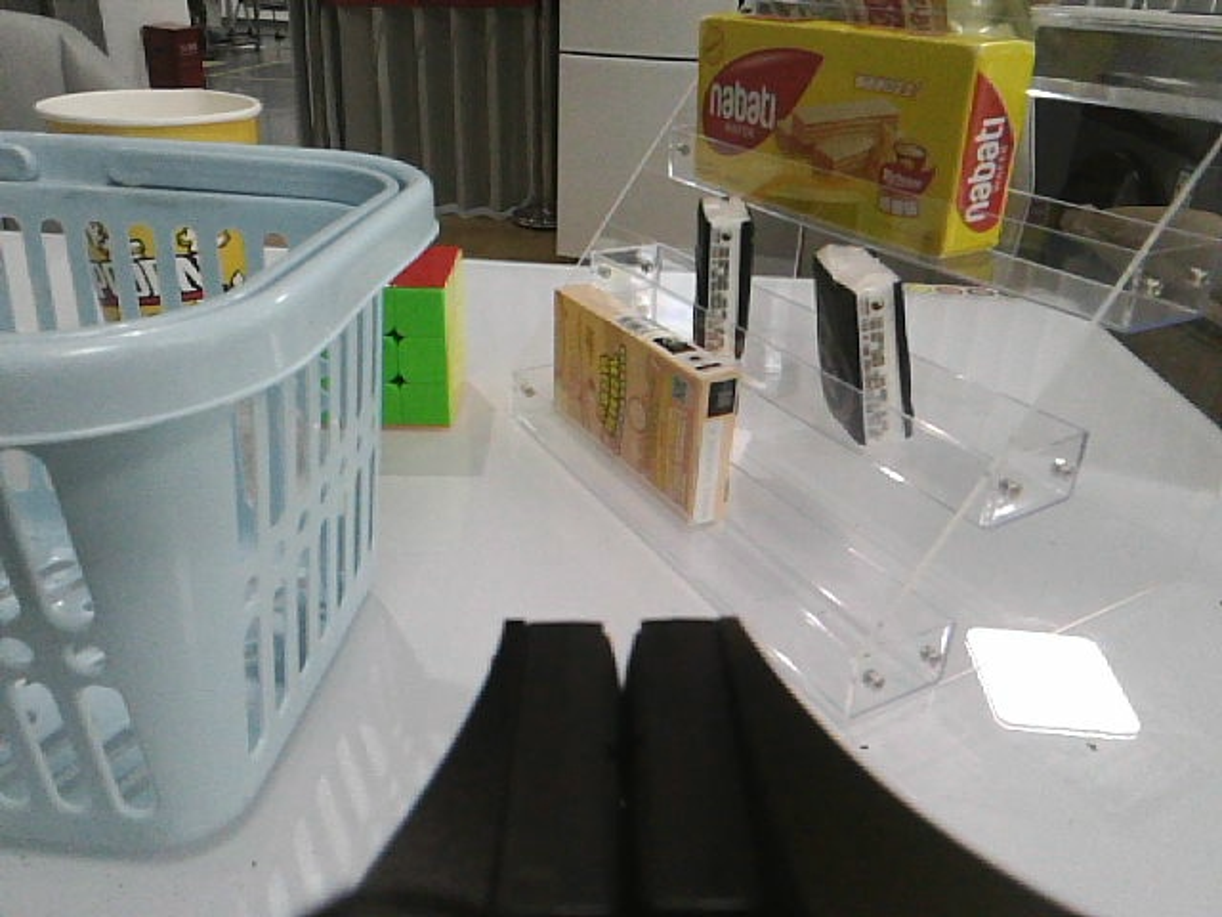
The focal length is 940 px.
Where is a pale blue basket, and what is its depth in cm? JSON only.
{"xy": [174, 365], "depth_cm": 20.0}
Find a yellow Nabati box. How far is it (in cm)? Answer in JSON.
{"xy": [860, 125], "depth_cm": 44.8}
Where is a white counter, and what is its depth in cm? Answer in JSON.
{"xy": [499, 554], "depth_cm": 46.1}
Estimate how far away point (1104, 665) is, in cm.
40.6
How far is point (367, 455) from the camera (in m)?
0.376
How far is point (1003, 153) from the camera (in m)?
0.420
